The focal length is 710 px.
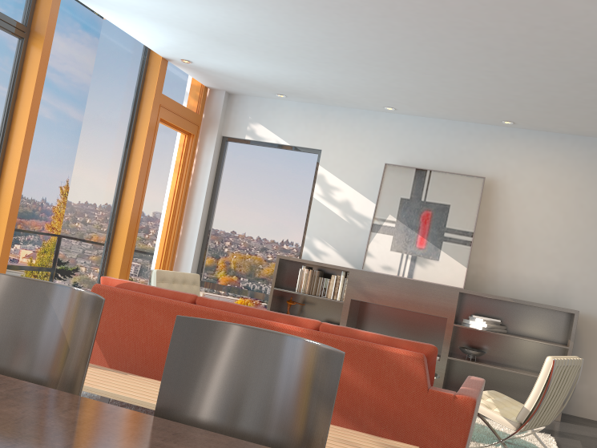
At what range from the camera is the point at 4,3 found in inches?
240

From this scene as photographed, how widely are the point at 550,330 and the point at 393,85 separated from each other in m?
3.24

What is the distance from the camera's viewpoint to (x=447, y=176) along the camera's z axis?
839cm

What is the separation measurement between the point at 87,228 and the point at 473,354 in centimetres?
439

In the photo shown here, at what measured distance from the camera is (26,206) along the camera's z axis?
674 cm

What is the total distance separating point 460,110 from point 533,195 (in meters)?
1.31

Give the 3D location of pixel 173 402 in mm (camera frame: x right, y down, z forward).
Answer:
(-333, 477, 1898)

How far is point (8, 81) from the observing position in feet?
20.6

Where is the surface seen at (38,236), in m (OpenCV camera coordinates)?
(-2.53, 0.12, 6.98)

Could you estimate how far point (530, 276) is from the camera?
814 centimetres

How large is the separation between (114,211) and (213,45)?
2.24 m

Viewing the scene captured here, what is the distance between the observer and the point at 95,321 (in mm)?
1997

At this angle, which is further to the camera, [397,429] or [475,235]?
[475,235]

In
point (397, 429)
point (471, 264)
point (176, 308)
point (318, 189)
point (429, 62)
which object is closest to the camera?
point (397, 429)

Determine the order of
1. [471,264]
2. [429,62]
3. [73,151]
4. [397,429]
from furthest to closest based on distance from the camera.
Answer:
[471,264] > [73,151] > [429,62] > [397,429]

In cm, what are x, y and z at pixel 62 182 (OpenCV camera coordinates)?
(-236, -42, 720)

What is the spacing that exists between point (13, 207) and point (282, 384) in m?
5.07

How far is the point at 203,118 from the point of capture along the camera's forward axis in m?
9.50

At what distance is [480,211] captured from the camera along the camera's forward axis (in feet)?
27.5

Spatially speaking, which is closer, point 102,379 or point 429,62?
point 102,379

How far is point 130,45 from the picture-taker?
26.0 ft

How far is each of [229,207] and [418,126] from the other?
268 centimetres

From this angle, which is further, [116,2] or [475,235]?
[475,235]
